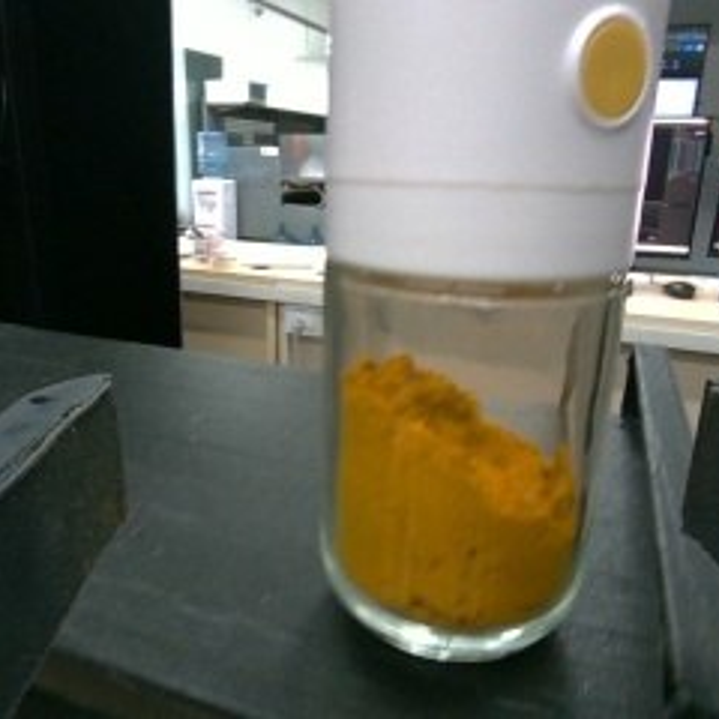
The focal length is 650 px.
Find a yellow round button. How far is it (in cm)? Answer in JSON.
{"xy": [615, 52], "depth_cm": 10.9}
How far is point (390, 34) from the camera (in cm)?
11.3
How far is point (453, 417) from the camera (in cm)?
12.5
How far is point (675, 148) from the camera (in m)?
1.764
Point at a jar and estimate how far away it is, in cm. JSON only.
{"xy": [486, 148], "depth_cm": 11.1}
